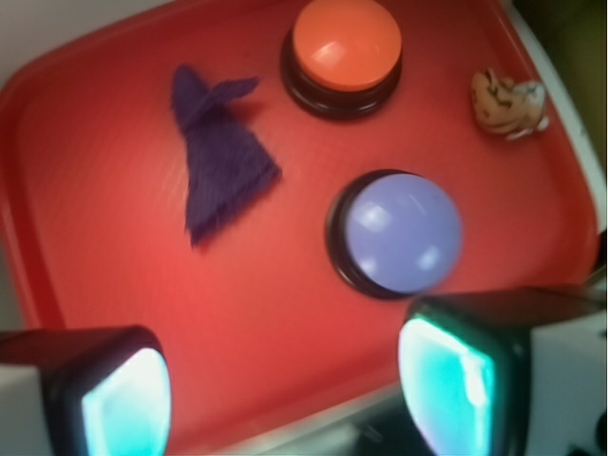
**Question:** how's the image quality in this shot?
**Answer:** it's a bit soft and blurry, with some glare on the shiny surfaces.

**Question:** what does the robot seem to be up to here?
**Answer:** picking or sorting objects in a tray

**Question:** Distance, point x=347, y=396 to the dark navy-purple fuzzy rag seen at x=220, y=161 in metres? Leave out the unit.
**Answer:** 0.177

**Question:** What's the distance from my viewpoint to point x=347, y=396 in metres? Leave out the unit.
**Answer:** 0.203

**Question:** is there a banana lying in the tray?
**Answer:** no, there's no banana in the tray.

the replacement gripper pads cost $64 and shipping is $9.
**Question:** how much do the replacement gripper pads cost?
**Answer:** $64

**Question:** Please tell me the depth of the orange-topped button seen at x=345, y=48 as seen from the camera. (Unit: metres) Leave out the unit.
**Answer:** 0.190

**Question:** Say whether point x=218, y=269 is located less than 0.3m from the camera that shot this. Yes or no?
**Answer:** Yes

